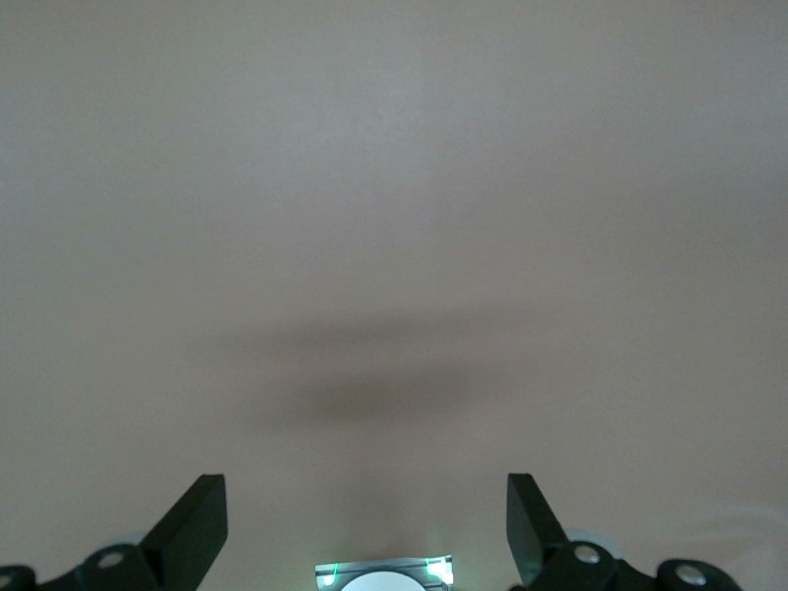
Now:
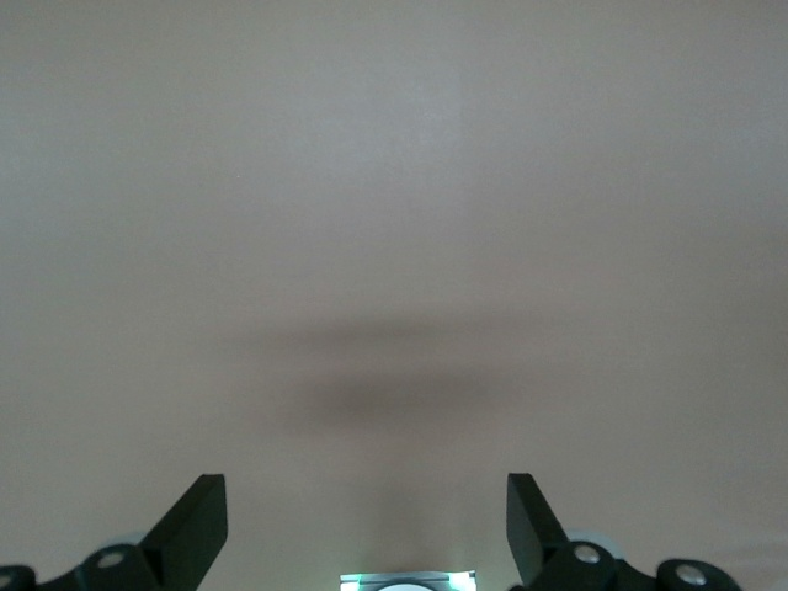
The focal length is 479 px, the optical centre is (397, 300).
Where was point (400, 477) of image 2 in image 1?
[375, 463]
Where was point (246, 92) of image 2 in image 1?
[205, 72]
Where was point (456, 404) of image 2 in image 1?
[429, 387]
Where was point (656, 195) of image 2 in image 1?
[622, 172]
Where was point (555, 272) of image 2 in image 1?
[525, 251]
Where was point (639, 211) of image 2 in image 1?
[606, 188]
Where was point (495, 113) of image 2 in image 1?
[460, 91]
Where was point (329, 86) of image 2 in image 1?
[290, 65]
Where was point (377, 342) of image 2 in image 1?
[347, 327]
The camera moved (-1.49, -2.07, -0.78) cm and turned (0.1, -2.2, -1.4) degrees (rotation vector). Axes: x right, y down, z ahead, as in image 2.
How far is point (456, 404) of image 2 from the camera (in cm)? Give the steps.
Same point in image 1: (429, 387)
Lens distortion: small
With the camera's turn undone = (429, 387) rotated by (-0.1, 2.2, 1.4) degrees = (445, 389)
Disparity in y = 389 − 404 = -15 px
Pixels from centre = 389 − 300 = 89 px
Depth = (focal length × move down − pixels from centre × move ahead) ÷ disparity = (479 × (-2.07) − 89 × (-0.78)) ÷ (-15) = (-991.53 − (-69.42)) ÷ (-15) = -922.11 ÷ (-15) = 61.5 cm
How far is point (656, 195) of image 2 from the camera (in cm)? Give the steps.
Same point in image 1: (622, 172)
Lens distortion: small
With the camera's turn undone = (622, 172) rotated by (-0.1, 2.2, 1.4) degrees = (648, 176)
Disparity in y = 176 − 195 = -19 px
Pixels from centre = 176 − 300 = -124 px
Depth = (focal length × move down − pixels from centre × move ahead) ÷ disparity = (479 × (-2.07) − (-124) × (-0.78)) ÷ (-19) = (-991.53 − 96.72) ÷ (-19) = -1088.25 ÷ (-19) = 57.3 cm
